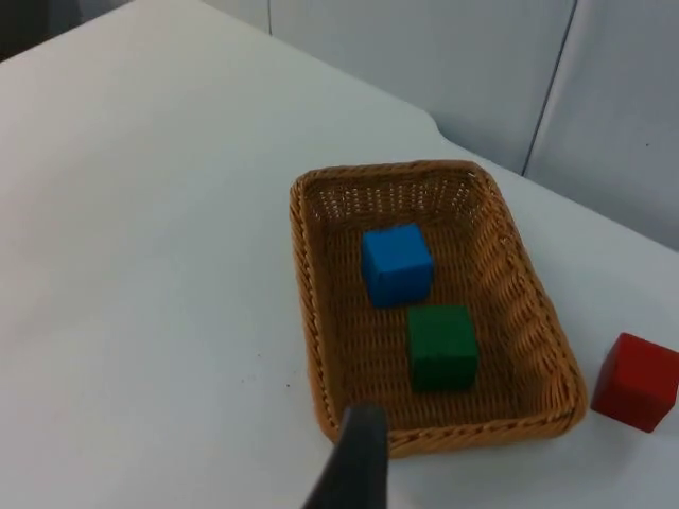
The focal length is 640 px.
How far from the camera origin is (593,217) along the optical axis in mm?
672

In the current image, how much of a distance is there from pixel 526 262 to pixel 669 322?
0.511ft

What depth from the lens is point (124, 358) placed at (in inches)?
21.69

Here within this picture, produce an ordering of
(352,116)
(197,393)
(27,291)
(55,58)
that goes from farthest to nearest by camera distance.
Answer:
(55,58)
(352,116)
(27,291)
(197,393)

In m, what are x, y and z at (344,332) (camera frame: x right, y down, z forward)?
(0.005, 0.052, 0.560)

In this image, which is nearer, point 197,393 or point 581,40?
point 197,393

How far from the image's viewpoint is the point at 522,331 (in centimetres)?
53.0

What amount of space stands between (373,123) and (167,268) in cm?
30.9

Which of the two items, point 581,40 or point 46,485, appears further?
point 581,40

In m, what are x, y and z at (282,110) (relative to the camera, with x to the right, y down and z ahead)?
(-0.067, -0.196, 0.781)

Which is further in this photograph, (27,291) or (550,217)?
(550,217)

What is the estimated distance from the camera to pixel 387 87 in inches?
31.61

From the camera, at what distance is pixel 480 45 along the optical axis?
0.682m

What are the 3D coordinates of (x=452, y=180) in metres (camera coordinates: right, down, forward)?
(0.111, -0.090, 0.628)

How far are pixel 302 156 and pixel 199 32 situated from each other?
296 mm

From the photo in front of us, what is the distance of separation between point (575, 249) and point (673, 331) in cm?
11.6

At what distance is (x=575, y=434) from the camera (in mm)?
514

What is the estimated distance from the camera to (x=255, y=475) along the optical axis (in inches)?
19.16

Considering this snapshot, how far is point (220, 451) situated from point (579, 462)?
27.5cm

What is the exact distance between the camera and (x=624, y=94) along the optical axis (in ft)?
2.014

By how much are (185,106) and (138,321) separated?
0.319 meters

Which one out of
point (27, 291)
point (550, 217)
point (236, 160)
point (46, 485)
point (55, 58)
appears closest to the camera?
point (46, 485)

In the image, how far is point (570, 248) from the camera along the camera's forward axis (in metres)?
0.643
